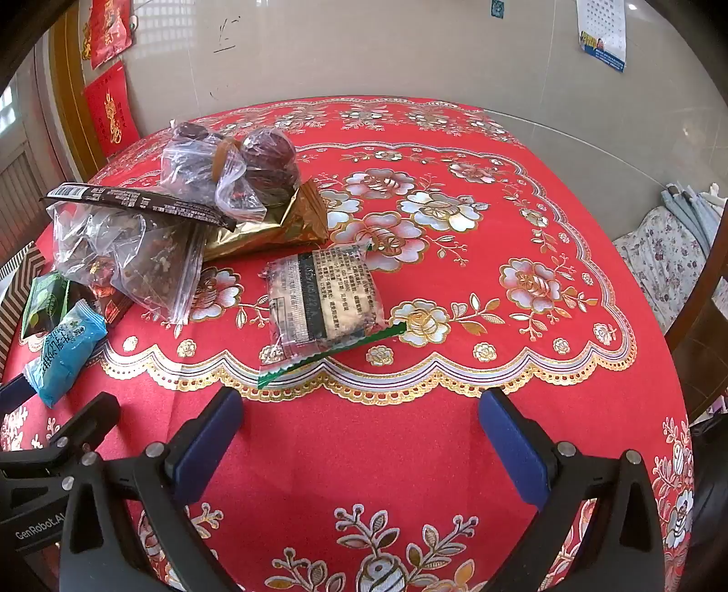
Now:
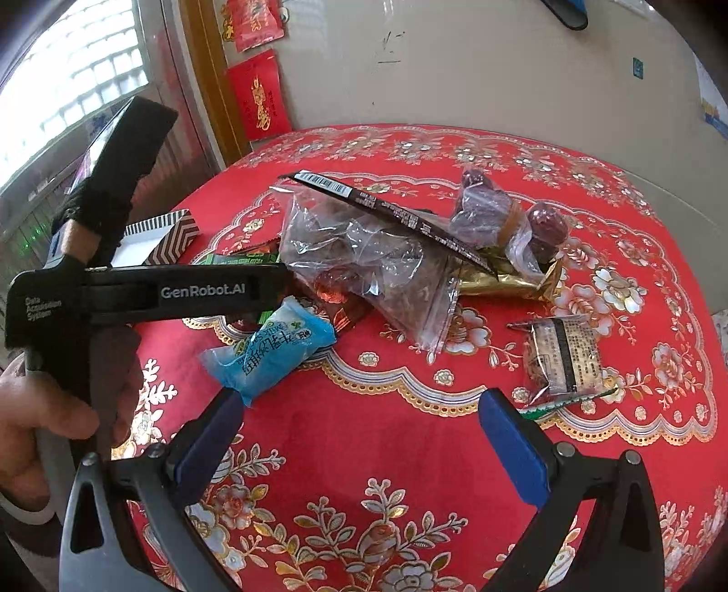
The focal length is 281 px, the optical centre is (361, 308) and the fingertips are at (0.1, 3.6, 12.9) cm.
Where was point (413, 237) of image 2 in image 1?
[142, 213]
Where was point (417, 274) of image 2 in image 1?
[145, 248]
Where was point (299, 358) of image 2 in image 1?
[82, 355]
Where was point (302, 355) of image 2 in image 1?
[83, 351]
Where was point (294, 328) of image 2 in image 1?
[72, 327]
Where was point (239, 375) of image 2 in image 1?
[40, 380]
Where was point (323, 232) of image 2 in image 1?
[72, 237]
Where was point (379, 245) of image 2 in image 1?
[109, 232]
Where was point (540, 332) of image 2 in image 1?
[278, 273]
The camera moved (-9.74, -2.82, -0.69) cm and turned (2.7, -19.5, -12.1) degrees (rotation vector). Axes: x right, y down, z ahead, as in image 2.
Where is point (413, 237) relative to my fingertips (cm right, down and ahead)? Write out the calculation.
In image 1: (142, 213)
Lens distortion: too large to triangulate
Depth ~ 15.5 cm
Right of the camera ~ 3.0 cm
Down from the camera ~ -4.1 cm
Offset = (right, down, depth) - fingertips = (3.0, -4.1, 15.5) - (0.1, 3.6, 12.9) = (2.9, -7.7, 2.6) cm
Between the fingers? no
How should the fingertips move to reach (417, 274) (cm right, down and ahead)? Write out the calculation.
In image 1: (145, 248)
Lens distortion: too large to triangulate
Depth ~ 15.8 cm
Right of the camera ~ 3.3 cm
Down from the camera ~ -1.9 cm
Offset = (right, down, depth) - fingertips = (3.3, -1.9, 15.8) - (0.1, 3.6, 12.9) = (3.2, -5.5, 2.9) cm
Between the fingers? no
